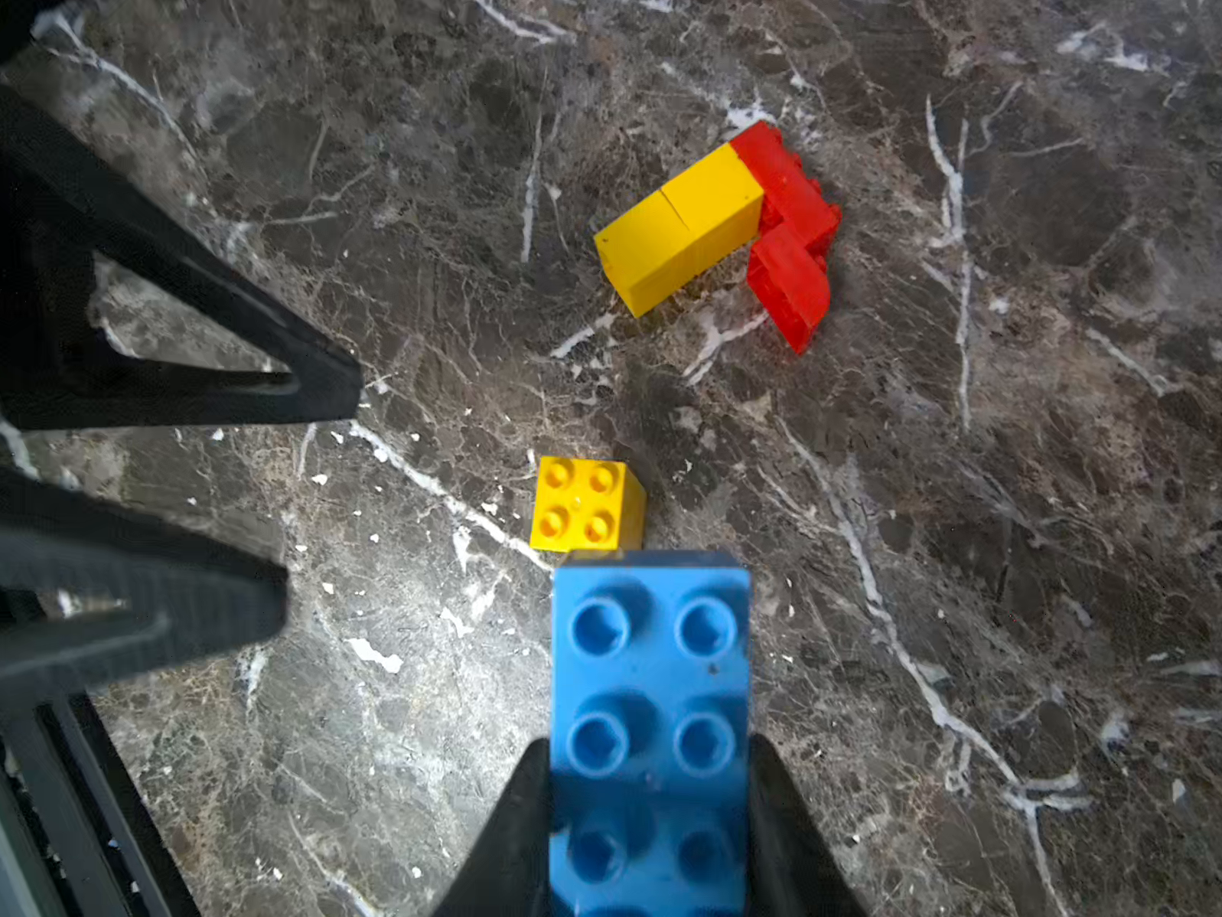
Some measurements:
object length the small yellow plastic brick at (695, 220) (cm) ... 8
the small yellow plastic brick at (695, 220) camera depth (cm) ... 24
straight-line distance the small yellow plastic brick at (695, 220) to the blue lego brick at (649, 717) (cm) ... 22
